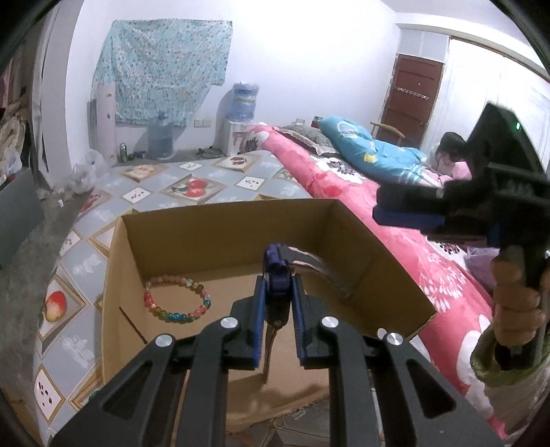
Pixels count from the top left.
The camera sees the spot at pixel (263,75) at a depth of 173.7 cm.
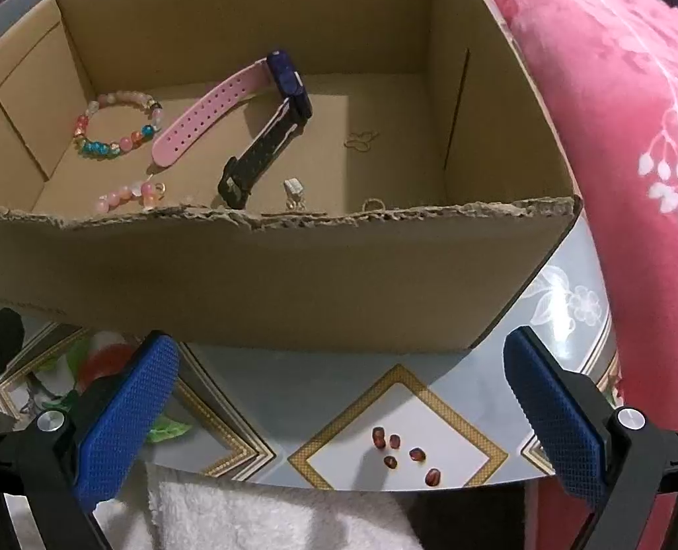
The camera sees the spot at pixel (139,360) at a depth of 9.1 cm.
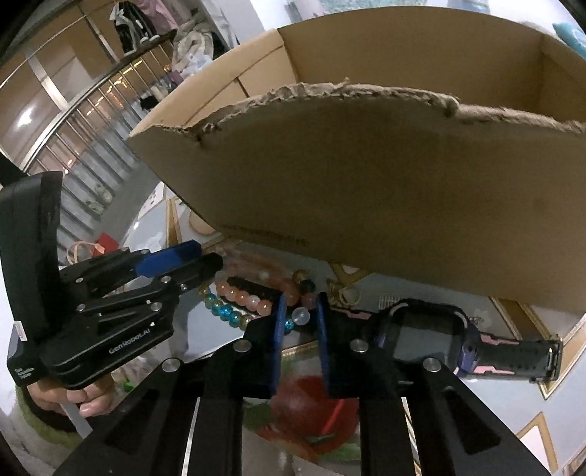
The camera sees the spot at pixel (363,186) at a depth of 6.9 cm.
